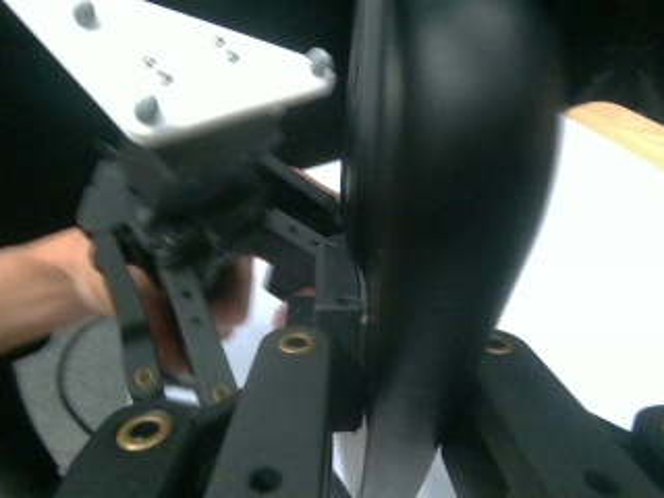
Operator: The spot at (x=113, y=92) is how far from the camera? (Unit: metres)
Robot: ~0.120 metres
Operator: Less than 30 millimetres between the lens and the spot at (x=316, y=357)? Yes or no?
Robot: No
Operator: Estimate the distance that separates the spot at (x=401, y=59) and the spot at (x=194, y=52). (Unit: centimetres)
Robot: ~11.5 centimetres
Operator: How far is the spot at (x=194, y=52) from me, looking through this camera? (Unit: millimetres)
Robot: ~134 millimetres
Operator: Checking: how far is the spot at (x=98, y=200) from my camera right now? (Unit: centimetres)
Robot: ~15.0 centimetres
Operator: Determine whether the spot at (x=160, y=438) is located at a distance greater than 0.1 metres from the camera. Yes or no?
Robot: No
